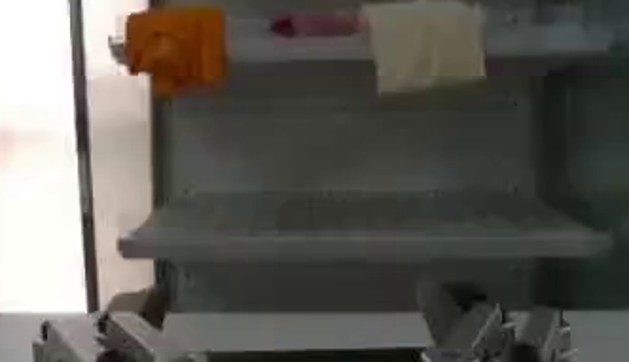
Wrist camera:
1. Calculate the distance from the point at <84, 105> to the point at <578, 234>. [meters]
About 0.914 m apart.
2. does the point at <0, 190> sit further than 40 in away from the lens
Yes.
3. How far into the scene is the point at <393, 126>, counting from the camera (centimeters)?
Roughly 151.0 cm.
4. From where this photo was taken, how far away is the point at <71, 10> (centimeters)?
Around 102.0 cm.
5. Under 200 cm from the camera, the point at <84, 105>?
Yes.
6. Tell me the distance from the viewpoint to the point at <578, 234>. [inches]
Estimated at 46.2 in.
